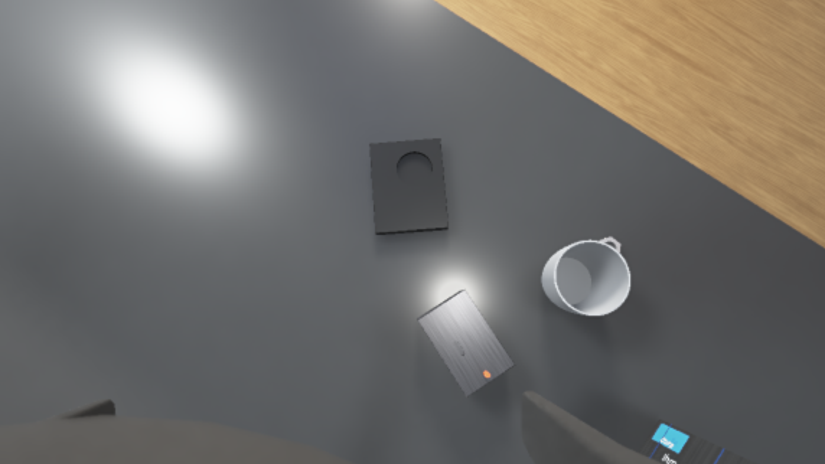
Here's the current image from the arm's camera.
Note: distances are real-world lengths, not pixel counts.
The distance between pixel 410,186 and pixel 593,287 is 197 millimetres.
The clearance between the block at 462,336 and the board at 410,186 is 60 millimetres.
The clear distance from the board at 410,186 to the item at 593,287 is 94 millimetres.
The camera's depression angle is 79°.
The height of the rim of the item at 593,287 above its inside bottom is 50 millimetres.
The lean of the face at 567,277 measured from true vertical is 90°.
